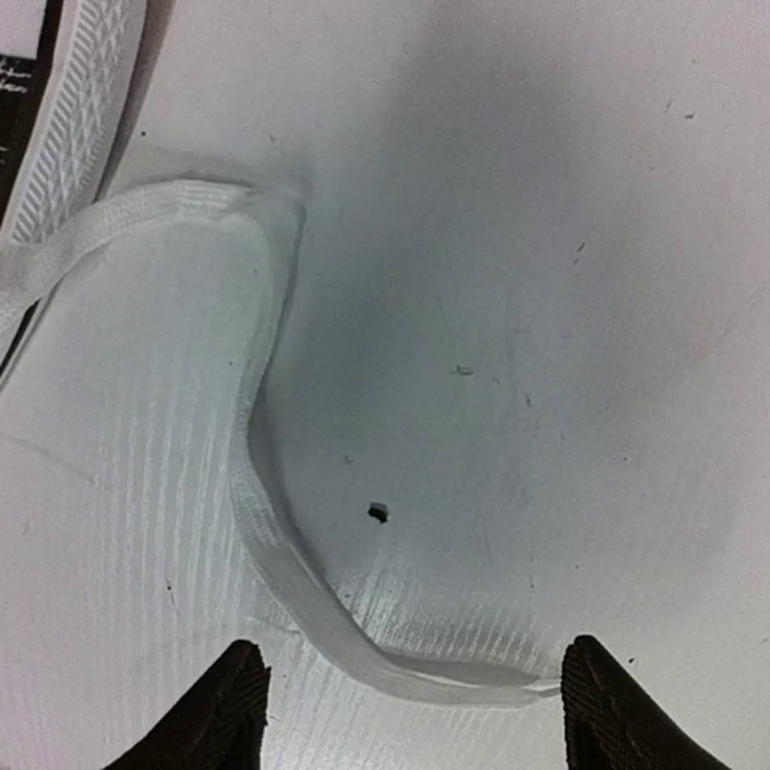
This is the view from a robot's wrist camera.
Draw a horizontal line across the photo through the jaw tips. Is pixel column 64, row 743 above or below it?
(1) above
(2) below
2
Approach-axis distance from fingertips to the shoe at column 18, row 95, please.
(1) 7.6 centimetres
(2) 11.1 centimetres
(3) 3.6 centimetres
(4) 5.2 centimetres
3
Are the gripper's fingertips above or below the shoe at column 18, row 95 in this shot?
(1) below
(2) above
1
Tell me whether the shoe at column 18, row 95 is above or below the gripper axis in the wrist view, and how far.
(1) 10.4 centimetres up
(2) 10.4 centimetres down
1
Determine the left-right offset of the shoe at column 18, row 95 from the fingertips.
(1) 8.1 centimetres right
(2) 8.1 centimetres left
2
